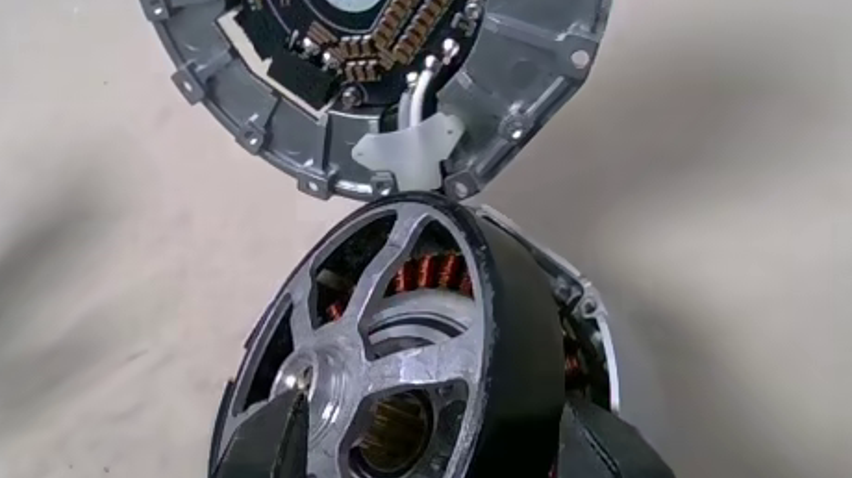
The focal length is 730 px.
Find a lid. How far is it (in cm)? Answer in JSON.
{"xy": [382, 23], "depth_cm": 13.9}
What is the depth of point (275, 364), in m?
0.14
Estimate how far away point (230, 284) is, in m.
0.24
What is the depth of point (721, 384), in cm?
13.5
